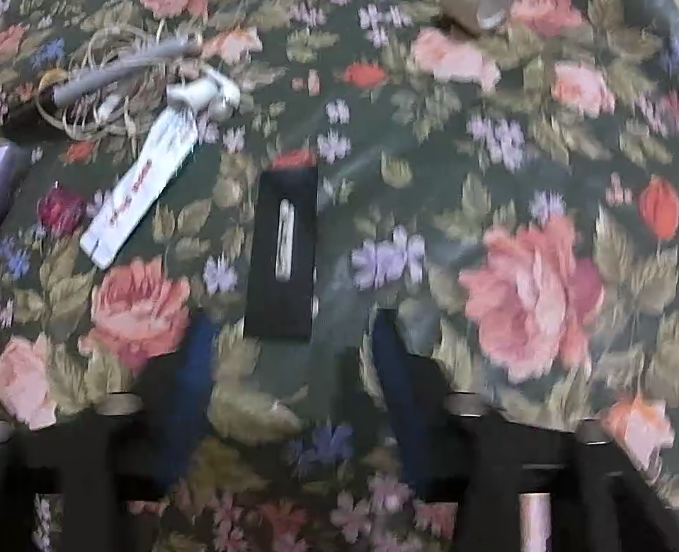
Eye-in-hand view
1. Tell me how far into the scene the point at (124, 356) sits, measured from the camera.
0.163 m.
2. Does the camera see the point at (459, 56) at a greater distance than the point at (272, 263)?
Yes.
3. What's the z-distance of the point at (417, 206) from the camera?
0.171 m.
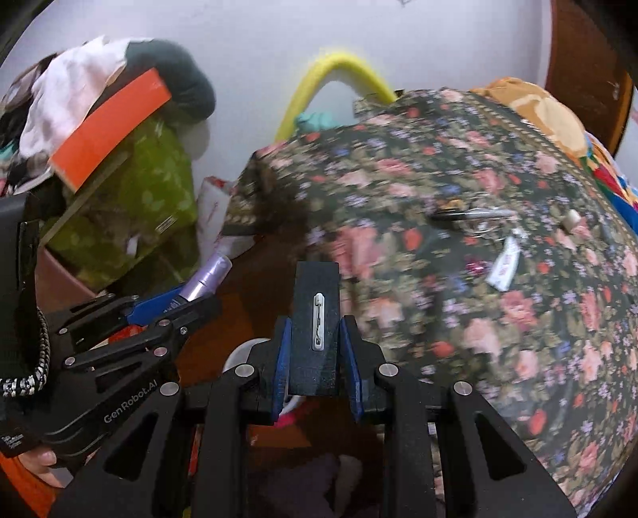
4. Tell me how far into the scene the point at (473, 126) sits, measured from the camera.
0.406 m.
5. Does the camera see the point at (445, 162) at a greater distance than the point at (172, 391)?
Yes.
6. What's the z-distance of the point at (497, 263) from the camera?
0.251 m.
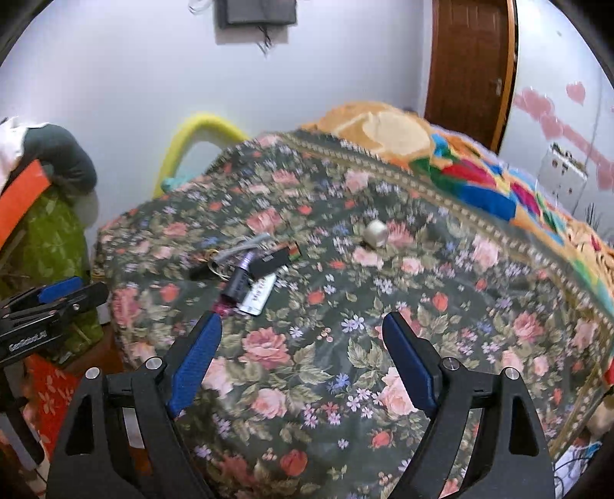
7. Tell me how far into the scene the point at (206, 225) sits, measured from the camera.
0.388 m.
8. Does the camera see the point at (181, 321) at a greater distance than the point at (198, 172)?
No.
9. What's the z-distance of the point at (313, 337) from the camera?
0.259 m.
